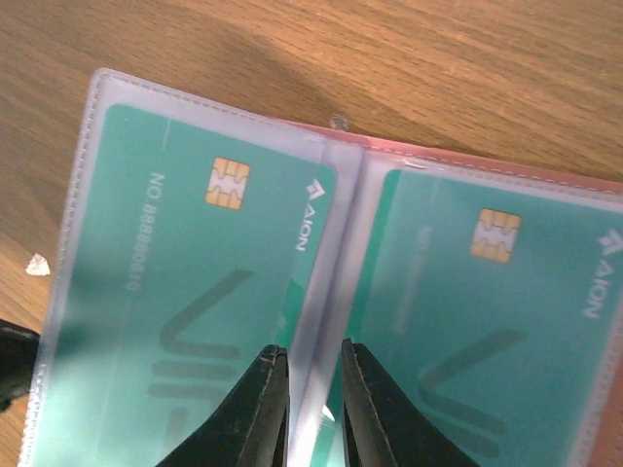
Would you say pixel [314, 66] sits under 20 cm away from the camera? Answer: Yes.
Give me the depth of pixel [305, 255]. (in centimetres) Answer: 9.4 cm.
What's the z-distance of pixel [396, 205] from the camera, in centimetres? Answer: 9.1 cm.
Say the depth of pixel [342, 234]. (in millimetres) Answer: 95 mm.
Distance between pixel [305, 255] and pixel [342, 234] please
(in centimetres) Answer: 1.1 cm.
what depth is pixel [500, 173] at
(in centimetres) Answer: 9.1 cm.
